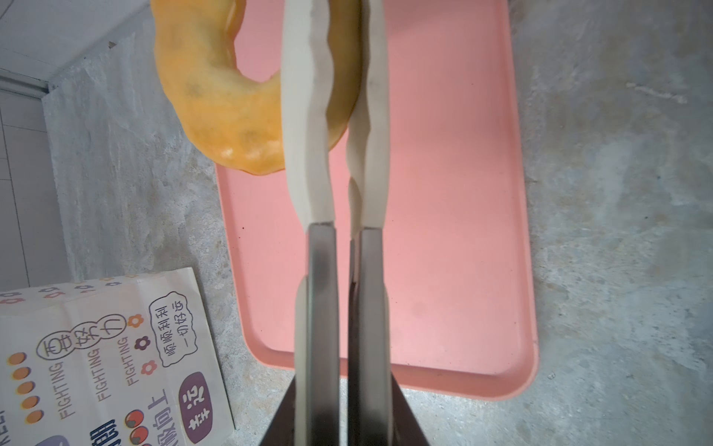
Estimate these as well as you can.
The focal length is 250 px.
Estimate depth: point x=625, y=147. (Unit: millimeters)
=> 142 millimeters
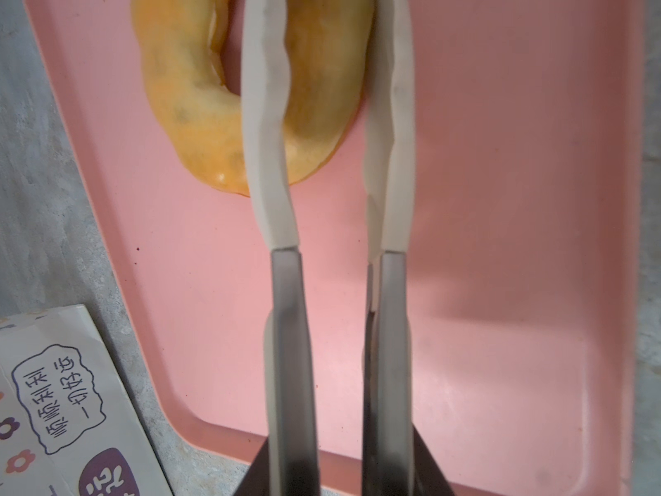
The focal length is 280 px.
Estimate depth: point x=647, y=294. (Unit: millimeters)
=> 84 millimeters
